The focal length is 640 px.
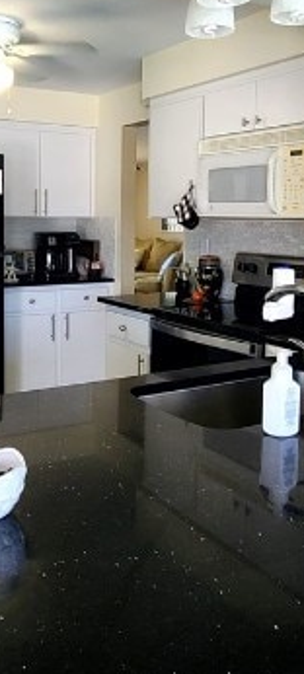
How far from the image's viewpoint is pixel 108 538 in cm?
98

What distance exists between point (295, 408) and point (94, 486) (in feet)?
1.70

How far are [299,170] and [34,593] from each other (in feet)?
7.65

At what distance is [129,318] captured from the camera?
365cm

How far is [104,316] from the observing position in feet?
15.7

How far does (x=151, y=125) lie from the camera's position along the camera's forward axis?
364 centimetres

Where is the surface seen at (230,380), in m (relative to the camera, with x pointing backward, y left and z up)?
(-2.05, -0.24, -0.12)

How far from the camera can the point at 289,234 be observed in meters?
3.24

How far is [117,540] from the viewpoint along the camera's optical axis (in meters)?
0.98

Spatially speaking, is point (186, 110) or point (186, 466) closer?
point (186, 466)

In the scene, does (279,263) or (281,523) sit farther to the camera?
(279,263)

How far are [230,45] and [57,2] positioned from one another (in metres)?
0.89

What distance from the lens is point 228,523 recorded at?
106cm

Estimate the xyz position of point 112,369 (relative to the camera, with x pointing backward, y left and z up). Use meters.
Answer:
(-3.93, 0.25, -0.18)

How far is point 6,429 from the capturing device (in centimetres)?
142

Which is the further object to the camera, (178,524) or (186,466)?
(186,466)

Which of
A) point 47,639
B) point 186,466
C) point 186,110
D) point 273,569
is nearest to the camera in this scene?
point 47,639

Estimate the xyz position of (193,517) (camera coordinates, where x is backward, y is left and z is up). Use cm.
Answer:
(-107, -6, -28)

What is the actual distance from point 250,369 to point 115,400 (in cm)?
64

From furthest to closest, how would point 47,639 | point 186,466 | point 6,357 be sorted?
1. point 6,357
2. point 186,466
3. point 47,639

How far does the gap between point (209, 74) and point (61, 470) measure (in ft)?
8.09

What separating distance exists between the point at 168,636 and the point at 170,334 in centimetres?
248

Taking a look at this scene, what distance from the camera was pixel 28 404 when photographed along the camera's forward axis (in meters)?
1.62
